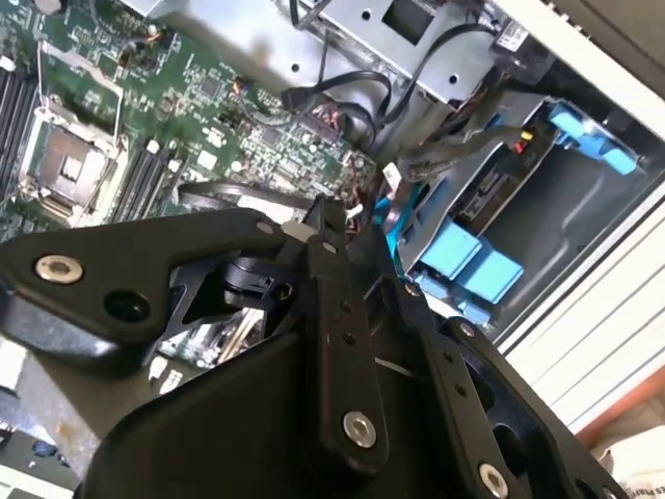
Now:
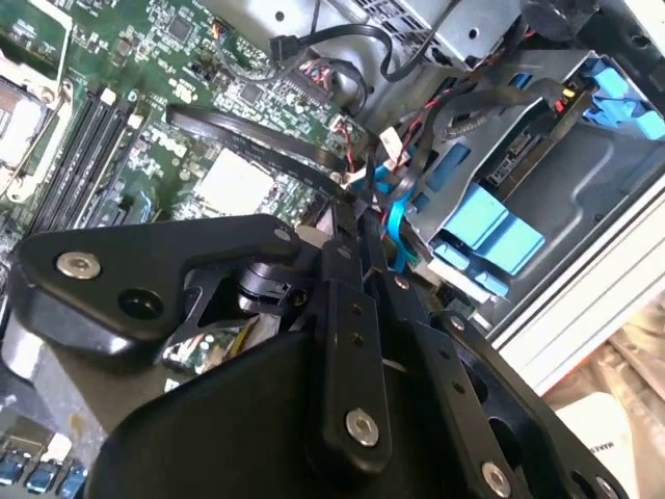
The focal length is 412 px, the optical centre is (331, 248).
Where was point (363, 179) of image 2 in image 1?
[360, 213]
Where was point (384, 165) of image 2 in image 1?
[388, 197]
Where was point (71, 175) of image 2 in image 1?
[127, 210]
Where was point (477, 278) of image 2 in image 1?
[459, 305]
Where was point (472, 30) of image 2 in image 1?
[452, 76]
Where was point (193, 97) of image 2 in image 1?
[223, 142]
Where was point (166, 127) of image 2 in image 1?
[201, 169]
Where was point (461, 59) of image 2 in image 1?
[445, 102]
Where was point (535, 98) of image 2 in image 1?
[497, 141]
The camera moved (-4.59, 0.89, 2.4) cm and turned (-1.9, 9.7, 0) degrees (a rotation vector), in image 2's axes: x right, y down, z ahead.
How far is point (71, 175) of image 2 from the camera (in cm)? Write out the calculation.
In image 1: (127, 210)
Lens distortion: small
Corrected for the turn = (127, 210) rotated by (1.9, -9.7, 0) degrees = (30, 191)
Shift in x = 30 - 71 = -41 px
Pixels from centre = 30 - 331 = -301 px
Depth = (focal length × move right - pixels from centre × move ahead) / shift = (412 × (-4.59) - (-301) × 2.4) / (-41) = (-1891.08 - (-722.4)) / (-41) = -1168.68 / (-41) = 28.5 cm
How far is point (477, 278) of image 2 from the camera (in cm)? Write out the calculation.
In image 1: (459, 305)
Lens distortion: small
Corrected for the turn = (459, 305) rotated by (1.9, -9.7, 0) degrees = (385, 289)
Shift in x = 385 - 477 = -92 px
Pixels from centre = 385 - 331 = 54 px
Depth = (focal length × move right - pixels from centre × move ahead) / shift = (412 × (-4.59) - 54 × 2.4) / (-92) = (-1891.08 - 129.6) / (-92) = -2020.68 / (-92) = 22.0 cm
